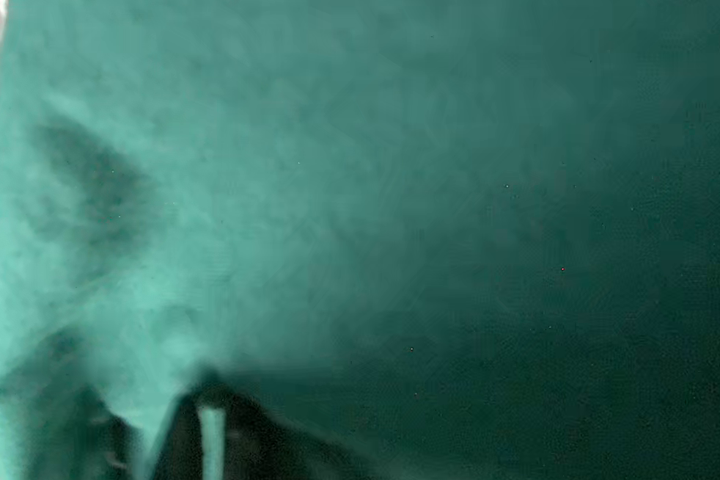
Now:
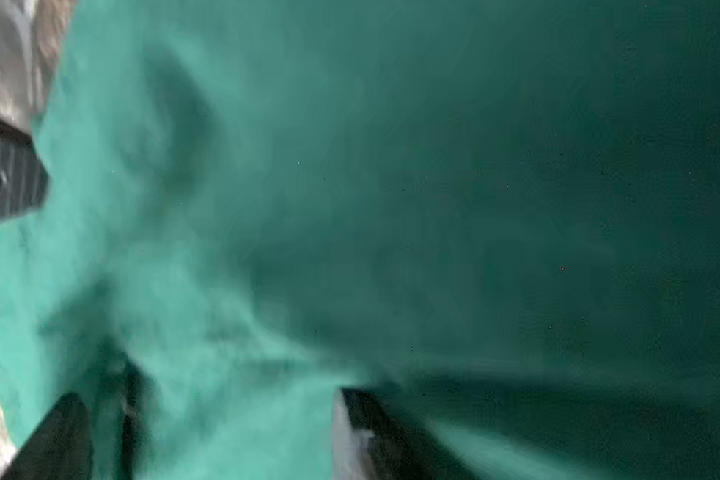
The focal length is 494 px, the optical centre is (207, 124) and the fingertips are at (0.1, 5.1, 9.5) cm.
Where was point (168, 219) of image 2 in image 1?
[117, 271]
